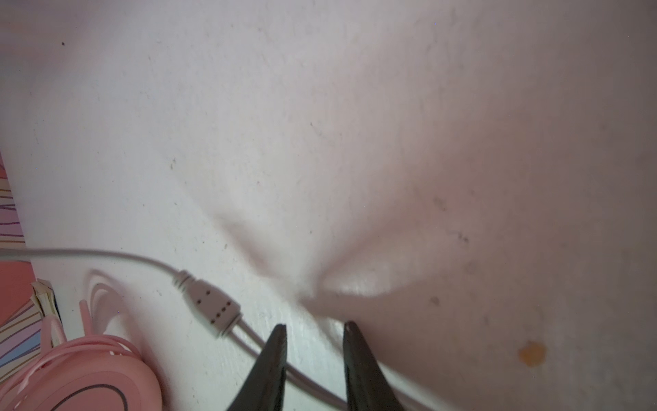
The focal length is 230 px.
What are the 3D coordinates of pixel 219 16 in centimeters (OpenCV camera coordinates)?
(-4.4, -8.1, 10.6)

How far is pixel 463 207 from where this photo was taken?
6.9 cm

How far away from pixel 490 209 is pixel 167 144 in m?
0.167

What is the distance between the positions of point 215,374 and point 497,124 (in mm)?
203

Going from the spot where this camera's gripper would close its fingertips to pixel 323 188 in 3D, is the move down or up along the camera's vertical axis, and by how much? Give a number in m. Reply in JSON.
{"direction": "up", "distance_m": 0.056}

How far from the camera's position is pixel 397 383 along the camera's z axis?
3.55 inches

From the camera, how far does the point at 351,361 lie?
0.082 meters

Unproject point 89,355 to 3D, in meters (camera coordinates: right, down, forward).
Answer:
(-0.194, 0.122, 0.198)

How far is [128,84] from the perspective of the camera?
158 millimetres

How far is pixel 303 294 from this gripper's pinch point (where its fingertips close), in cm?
1.8

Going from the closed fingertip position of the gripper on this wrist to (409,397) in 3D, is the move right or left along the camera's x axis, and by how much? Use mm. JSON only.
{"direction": "right", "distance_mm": 37}

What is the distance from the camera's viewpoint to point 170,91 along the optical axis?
13.4 centimetres

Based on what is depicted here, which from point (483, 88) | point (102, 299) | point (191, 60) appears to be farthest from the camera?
point (102, 299)

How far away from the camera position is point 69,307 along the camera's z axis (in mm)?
368

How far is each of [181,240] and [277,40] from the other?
0.419 ft

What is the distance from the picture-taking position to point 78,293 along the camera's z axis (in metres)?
0.321

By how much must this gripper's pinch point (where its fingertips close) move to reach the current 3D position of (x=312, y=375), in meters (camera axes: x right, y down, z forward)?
(0.000, 0.028, 0.019)

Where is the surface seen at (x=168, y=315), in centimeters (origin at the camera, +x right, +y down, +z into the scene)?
(-11.7, 8.3, 18.4)

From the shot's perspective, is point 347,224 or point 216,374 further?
point 216,374

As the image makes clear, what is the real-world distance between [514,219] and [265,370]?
82mm

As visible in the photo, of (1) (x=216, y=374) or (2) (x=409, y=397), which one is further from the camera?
(1) (x=216, y=374)

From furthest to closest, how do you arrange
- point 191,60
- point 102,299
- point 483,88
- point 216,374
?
point 102,299 > point 216,374 > point 191,60 > point 483,88

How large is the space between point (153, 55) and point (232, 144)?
8.3 centimetres

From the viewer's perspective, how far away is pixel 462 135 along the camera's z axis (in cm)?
6.6

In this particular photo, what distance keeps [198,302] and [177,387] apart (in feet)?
0.421

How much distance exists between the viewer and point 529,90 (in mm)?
58

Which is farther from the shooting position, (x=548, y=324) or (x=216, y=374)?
(x=216, y=374)
